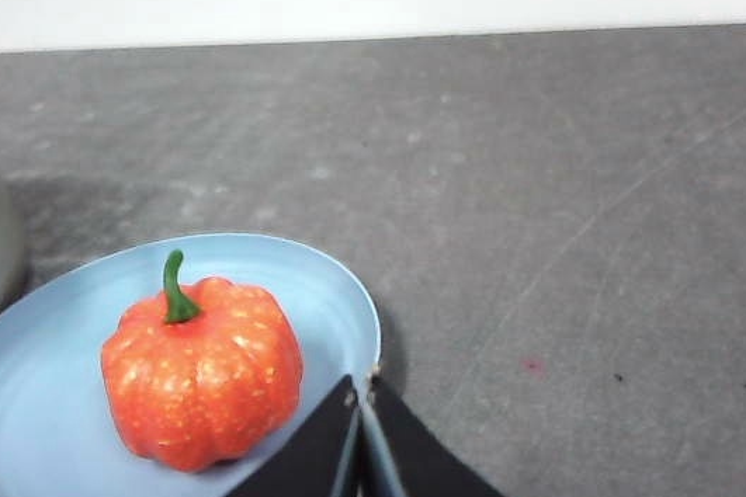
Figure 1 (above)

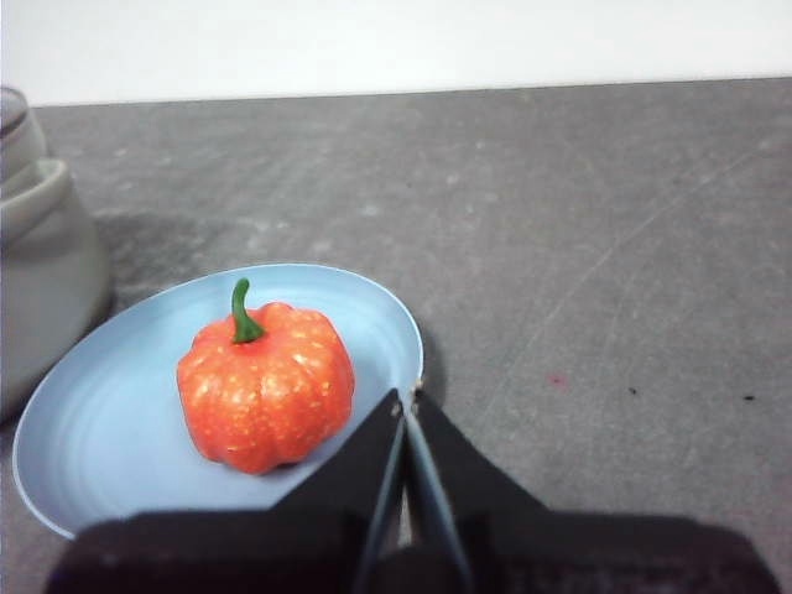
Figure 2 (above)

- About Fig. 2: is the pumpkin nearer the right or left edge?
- Left.
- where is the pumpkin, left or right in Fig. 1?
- Left.
